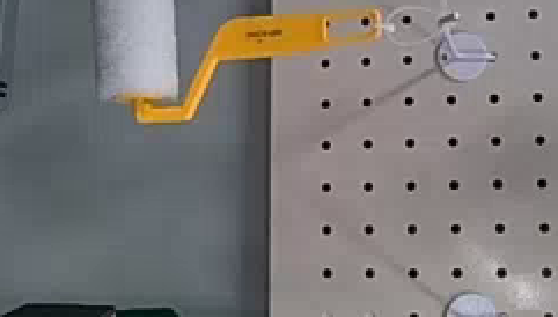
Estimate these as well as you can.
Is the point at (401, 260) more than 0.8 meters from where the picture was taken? No
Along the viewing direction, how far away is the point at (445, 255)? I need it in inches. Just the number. 12.8
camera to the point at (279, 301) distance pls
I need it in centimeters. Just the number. 35.3
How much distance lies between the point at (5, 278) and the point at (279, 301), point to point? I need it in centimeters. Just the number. 23.7
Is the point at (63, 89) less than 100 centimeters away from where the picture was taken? Yes
